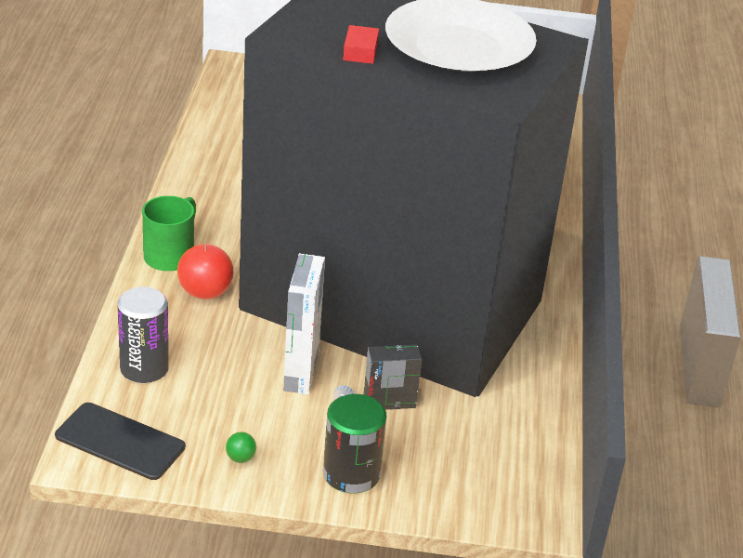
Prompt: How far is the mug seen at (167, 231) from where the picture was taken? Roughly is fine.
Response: Roughly 7 feet.

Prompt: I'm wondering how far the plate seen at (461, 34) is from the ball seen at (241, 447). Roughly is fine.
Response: I'd say 2 feet.

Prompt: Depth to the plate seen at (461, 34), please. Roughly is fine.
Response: It's roughly 6 feet from the lens.

